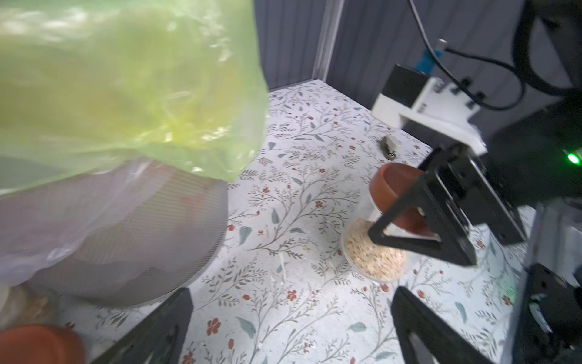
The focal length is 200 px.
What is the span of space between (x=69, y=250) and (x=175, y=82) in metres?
0.125

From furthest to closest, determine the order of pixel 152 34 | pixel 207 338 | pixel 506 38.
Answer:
pixel 506 38
pixel 207 338
pixel 152 34

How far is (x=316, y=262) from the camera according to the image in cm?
32.2

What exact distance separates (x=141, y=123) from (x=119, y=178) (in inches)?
1.29

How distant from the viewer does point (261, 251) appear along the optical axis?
321mm

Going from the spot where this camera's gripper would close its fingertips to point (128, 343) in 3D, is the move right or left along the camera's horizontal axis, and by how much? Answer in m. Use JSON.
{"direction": "left", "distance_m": 0.050}

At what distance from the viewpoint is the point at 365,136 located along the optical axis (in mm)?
573

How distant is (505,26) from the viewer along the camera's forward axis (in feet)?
1.379

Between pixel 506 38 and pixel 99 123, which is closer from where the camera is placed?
pixel 99 123

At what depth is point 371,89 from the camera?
0.687 m

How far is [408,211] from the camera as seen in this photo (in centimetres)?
17.7

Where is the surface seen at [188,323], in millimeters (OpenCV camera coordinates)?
(-47, 61, 94)

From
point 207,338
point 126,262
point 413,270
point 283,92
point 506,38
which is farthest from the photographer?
point 283,92

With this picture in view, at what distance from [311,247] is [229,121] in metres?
0.247

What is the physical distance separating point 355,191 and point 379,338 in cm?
23.9

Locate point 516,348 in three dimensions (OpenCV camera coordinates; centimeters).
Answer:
(31.3, 21.6, 28.2)

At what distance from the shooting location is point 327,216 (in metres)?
0.382

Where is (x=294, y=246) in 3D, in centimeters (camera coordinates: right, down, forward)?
(0.6, 10.0, 33.5)

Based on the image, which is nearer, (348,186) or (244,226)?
(244,226)

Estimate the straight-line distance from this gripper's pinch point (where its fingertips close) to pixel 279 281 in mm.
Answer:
219

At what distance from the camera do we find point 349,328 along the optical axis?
271 mm

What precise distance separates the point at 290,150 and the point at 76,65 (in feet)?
1.373

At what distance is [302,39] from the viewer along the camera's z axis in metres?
0.675

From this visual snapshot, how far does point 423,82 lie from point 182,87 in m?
0.171

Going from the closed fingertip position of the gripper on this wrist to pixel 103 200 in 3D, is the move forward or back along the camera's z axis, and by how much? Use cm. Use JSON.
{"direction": "forward", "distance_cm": 2.6}

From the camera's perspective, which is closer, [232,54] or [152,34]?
[152,34]

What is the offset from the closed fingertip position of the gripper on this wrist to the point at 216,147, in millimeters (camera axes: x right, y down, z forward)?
(-55, -74, 57)
